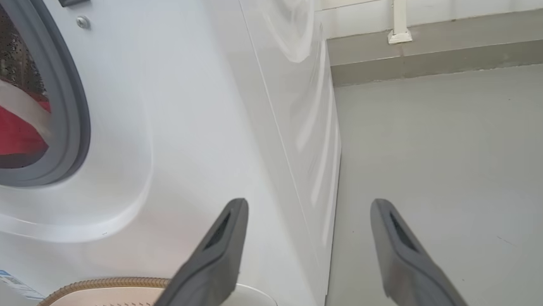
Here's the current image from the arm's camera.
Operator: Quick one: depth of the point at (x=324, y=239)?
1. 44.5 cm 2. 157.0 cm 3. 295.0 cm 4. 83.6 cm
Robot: 1
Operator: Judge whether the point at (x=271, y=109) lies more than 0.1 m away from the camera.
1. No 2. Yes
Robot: 2
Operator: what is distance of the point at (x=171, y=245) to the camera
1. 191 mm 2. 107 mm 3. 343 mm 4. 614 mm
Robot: 3
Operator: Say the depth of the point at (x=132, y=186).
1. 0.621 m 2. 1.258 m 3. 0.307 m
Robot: 3
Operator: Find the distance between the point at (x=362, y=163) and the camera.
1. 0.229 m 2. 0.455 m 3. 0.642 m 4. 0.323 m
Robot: 3
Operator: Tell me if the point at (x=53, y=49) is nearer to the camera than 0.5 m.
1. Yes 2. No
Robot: 1
